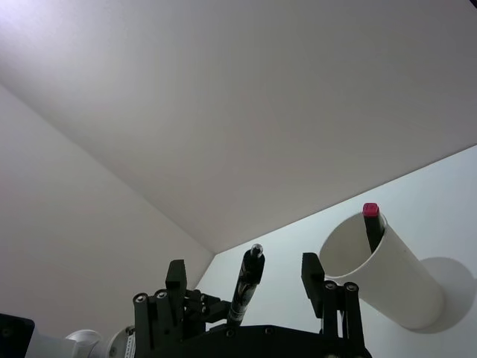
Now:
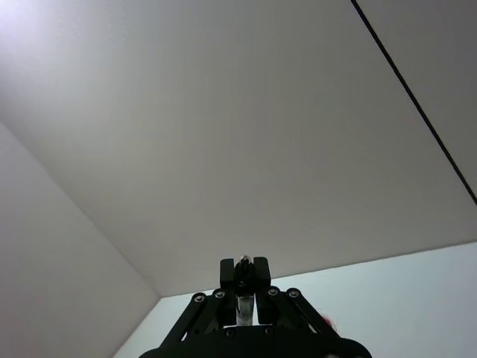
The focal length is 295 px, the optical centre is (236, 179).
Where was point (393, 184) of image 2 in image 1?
[425, 92]
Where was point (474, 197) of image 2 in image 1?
out of view
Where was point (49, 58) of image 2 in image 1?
[62, 23]
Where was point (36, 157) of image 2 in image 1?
[69, 130]
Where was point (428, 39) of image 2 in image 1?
out of view
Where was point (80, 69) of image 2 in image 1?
[93, 28]
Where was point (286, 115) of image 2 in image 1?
[304, 35]
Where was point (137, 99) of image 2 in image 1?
[152, 49]
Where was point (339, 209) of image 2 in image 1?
[369, 130]
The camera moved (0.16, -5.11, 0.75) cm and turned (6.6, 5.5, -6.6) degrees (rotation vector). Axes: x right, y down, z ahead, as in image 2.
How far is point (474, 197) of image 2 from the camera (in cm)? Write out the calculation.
Same point in image 1: out of view, so can't triangulate
Depth by eye: about 37.9 cm
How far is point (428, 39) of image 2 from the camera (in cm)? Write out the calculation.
Same point in image 1: out of view, so can't triangulate
Depth by eye: about 31.1 cm
